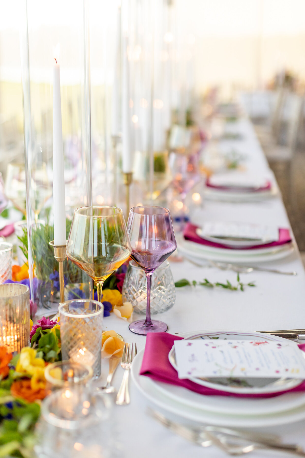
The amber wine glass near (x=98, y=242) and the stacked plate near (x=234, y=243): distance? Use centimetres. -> 58 cm
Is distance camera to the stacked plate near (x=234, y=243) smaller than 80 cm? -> no
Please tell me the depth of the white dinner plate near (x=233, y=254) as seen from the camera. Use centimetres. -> 169 cm
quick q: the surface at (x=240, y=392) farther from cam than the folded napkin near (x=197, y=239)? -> no
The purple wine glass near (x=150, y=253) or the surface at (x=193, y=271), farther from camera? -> the surface at (x=193, y=271)
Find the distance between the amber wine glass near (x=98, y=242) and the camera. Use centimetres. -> 120 cm
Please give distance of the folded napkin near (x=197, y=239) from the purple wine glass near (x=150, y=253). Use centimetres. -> 49 cm
